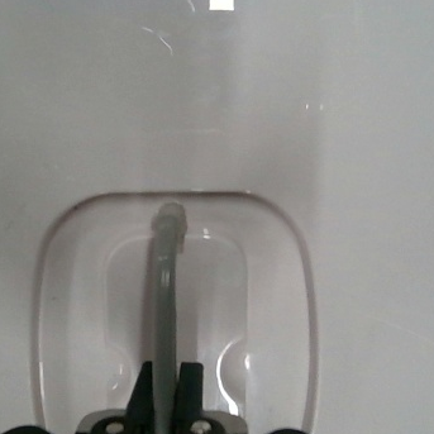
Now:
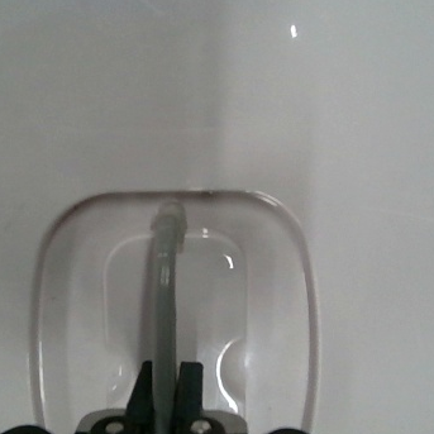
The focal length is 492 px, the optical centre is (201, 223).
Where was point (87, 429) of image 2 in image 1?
on the gripper
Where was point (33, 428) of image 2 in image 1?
on the gripper
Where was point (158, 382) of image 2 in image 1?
on the gripper
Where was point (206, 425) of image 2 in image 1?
on the gripper
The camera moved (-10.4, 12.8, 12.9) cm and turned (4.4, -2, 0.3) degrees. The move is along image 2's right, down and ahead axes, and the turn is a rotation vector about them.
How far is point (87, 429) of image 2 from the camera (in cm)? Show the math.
In image 1: it moves with the camera, so can't triangulate
Depth by eye ≈ 12.2 cm
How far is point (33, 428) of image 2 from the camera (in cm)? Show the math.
In image 1: it moves with the camera, so can't triangulate
Depth by eye ≈ 11.6 cm
